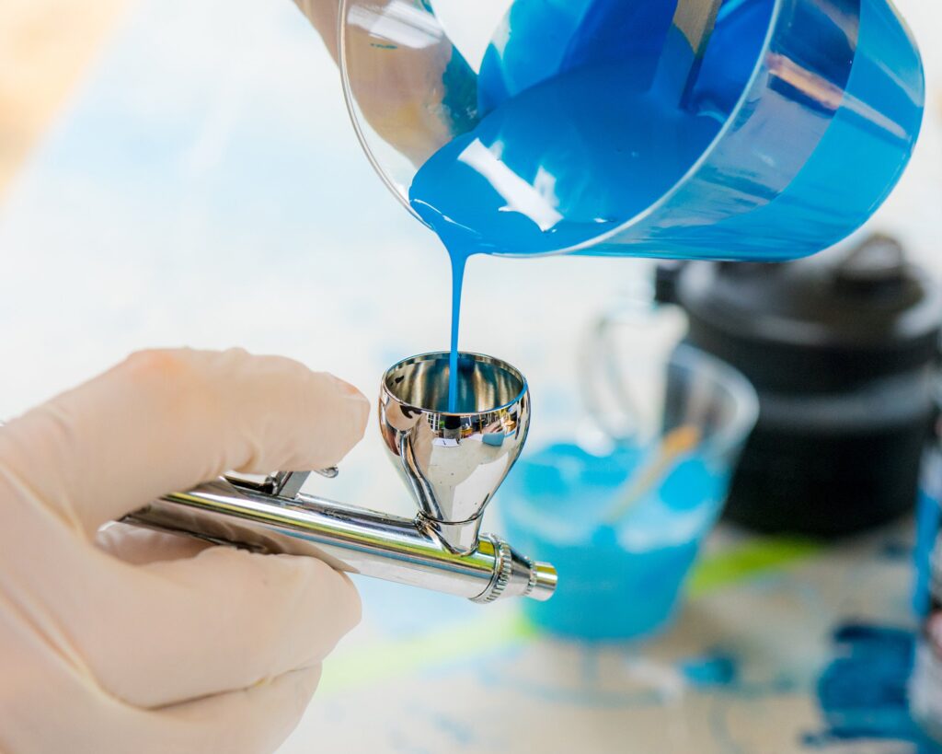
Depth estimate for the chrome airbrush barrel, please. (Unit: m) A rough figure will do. 0.30 m
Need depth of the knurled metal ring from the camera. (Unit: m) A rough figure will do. 0.31 m
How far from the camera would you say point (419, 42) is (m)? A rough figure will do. 0.32 m
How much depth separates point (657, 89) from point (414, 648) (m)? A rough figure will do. 0.14 m
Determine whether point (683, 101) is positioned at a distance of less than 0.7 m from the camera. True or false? true
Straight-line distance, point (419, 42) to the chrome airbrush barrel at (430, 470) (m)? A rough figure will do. 0.09 m
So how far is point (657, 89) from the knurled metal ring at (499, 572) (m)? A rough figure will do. 0.10 m
